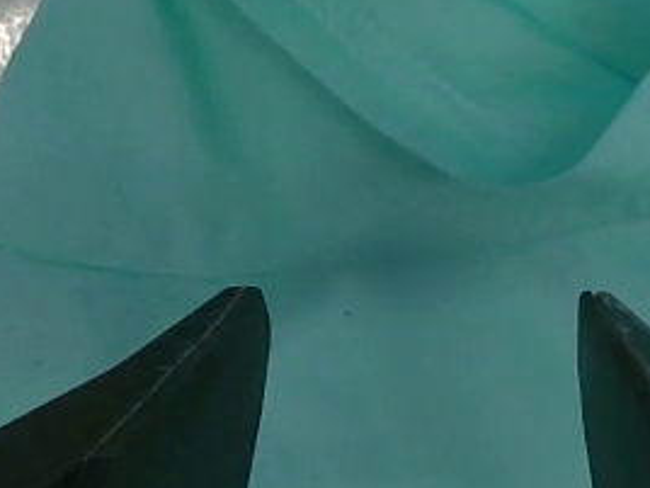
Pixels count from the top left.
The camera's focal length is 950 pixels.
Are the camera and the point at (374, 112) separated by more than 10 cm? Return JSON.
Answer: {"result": true}
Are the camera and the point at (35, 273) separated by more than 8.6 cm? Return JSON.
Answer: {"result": true}
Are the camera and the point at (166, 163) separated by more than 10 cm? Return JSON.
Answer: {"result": true}
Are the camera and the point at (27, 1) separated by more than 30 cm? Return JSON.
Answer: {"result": false}
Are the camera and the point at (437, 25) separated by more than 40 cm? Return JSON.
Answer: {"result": false}
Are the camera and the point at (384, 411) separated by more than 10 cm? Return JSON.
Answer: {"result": true}
